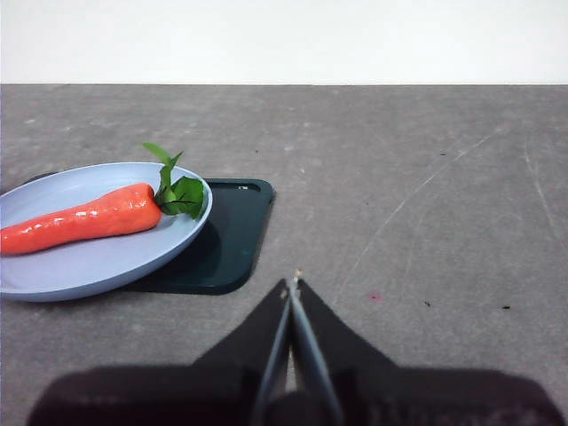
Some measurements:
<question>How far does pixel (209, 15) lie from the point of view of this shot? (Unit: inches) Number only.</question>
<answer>27.1</answer>
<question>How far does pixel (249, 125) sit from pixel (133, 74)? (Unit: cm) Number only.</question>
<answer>32.5</answer>
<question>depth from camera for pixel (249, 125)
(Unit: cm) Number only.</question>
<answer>57.6</answer>
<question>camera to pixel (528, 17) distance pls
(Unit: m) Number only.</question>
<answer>0.646</answer>
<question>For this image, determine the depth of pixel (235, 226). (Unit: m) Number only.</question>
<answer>0.361</answer>
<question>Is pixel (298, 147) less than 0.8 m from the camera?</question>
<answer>Yep</answer>
